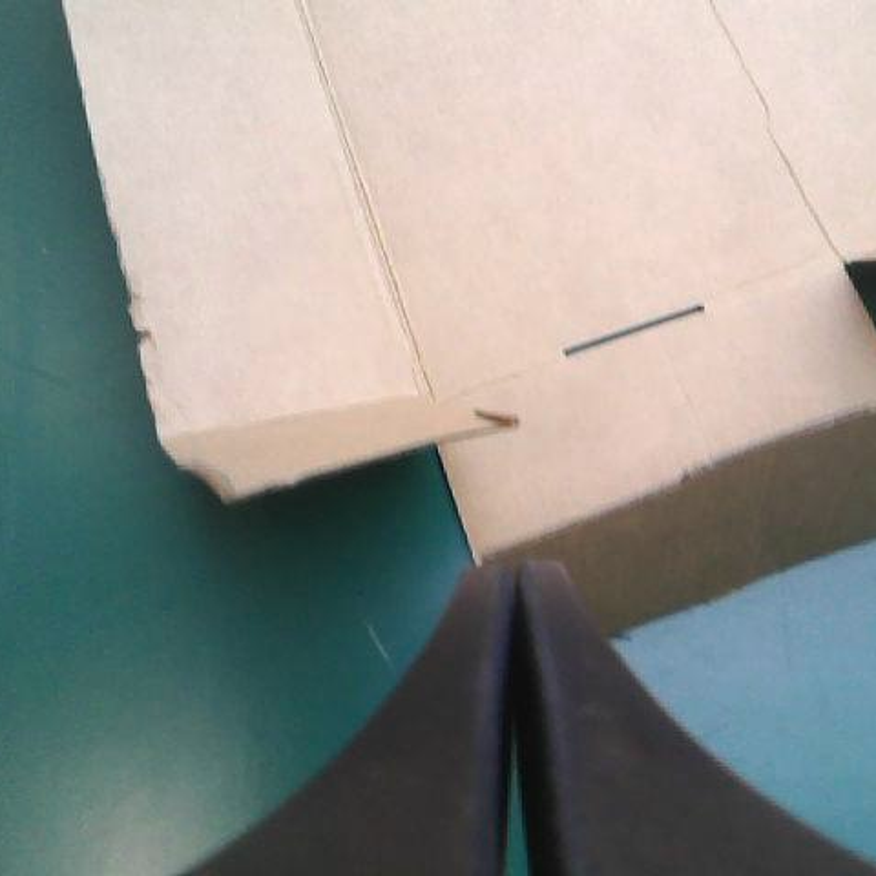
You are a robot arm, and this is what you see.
the box at <539, 238> L/R - right
the box at <539, 238> distance along gripper axis - 26 cm
